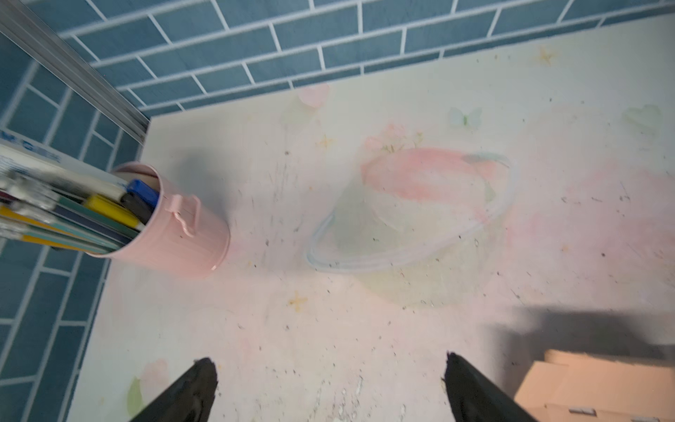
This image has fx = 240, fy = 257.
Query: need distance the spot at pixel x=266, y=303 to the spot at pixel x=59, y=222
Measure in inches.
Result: It comes to 7.5 in.
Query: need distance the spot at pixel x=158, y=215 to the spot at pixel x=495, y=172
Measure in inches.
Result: It comes to 15.0 in.
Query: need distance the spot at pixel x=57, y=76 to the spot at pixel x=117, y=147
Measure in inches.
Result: It comes to 4.3 in.
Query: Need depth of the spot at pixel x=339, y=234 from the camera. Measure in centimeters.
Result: Around 30.5 cm.
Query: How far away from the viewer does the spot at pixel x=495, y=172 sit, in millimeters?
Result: Close to 298 mm.
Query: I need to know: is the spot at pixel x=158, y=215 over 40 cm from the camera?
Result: No.
